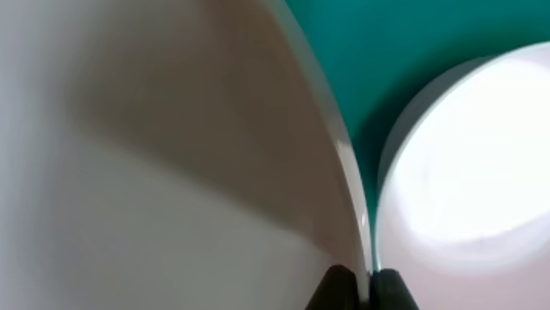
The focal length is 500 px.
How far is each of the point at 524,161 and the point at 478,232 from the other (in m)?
0.036

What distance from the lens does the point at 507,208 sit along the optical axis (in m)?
0.203

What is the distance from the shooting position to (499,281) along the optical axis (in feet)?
0.663

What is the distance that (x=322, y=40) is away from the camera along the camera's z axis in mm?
181

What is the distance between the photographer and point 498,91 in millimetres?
182

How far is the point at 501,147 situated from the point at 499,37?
45mm

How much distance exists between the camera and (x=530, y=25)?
180 millimetres

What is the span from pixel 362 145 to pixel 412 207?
1.27 inches

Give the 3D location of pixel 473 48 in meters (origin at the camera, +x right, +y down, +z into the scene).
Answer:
(0.077, -0.041, 0.182)

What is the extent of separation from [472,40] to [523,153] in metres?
0.053

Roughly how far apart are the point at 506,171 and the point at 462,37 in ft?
0.197

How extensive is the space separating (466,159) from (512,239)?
46 millimetres

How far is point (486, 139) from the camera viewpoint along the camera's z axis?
19.1 cm

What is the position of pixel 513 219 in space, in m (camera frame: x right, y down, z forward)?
(0.103, 0.028, 0.205)

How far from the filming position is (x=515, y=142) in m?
0.192

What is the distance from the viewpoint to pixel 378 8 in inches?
6.96

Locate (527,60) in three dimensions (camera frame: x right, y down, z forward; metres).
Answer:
(0.091, -0.034, 0.167)

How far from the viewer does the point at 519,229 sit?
20.6 cm
